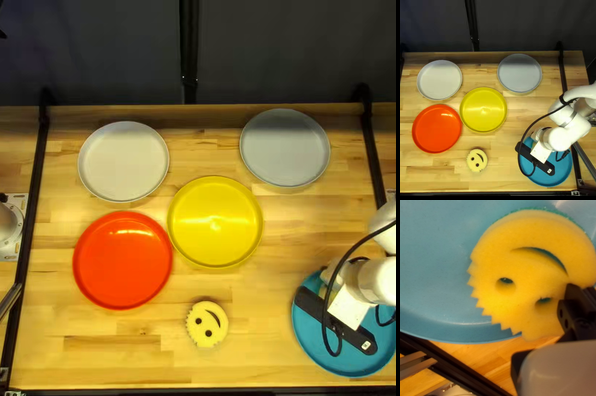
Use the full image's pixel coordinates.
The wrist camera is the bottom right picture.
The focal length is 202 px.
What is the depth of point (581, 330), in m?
0.106
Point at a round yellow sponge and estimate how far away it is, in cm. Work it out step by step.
Pixel: (528, 272)
Endpoints: (497, 323), (565, 217)
Apparent span = √((565 − 497)² + (323 − 217)²) = 126 px
Actual span ≈ 9.6 cm
Distance from the camera = focal length × actual span / apparent span = 202 × 9.6 / 126 = 15.4 cm
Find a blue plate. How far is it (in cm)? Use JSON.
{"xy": [411, 276], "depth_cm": 18.7}
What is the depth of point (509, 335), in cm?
21.7
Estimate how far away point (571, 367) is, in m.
0.068
